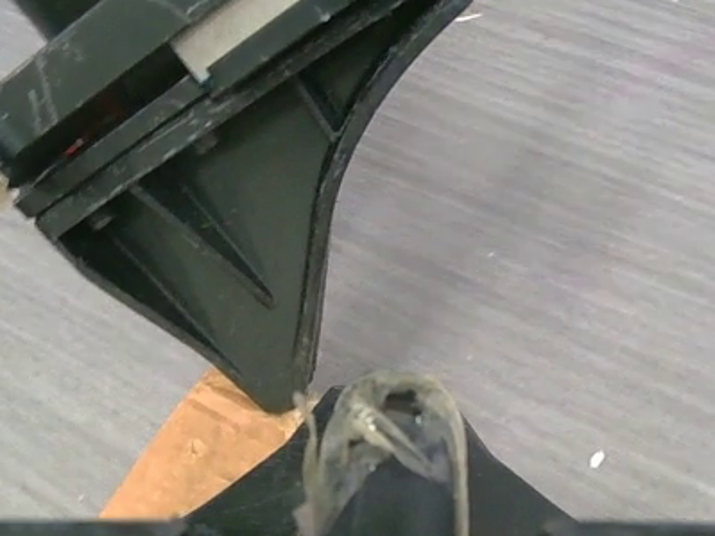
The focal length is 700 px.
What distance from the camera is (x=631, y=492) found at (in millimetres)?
237

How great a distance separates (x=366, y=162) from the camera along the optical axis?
33.2 centimetres

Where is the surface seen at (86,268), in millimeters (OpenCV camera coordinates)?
(-58, 0, 155)

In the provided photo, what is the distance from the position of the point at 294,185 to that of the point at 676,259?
7.67 inches

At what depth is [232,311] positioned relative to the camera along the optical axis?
175mm

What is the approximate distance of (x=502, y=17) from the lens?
373 mm

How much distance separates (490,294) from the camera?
28.7 cm

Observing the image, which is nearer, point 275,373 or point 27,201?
point 27,201

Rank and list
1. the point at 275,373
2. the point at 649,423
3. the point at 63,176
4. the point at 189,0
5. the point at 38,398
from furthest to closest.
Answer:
the point at 38,398, the point at 649,423, the point at 275,373, the point at 63,176, the point at 189,0

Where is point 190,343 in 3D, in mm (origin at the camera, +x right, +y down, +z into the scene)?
(-41, 19, 177)

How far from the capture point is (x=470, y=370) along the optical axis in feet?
0.89

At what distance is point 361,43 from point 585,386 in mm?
172

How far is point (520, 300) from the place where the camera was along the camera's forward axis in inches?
11.17

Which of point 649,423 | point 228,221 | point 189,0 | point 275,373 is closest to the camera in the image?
point 189,0

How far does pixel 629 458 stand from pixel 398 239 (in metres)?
0.13

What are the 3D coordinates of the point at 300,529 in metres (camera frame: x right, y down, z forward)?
(-0.006, 0.029, 0.077)

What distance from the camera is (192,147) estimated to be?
0.503ft

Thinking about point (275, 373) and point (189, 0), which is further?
point (275, 373)

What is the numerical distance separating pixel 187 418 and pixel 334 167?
0.280 feet

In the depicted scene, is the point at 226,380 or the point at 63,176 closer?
the point at 63,176

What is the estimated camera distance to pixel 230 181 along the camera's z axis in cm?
15.7

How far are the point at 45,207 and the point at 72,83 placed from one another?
0.03m

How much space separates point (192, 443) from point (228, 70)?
104mm
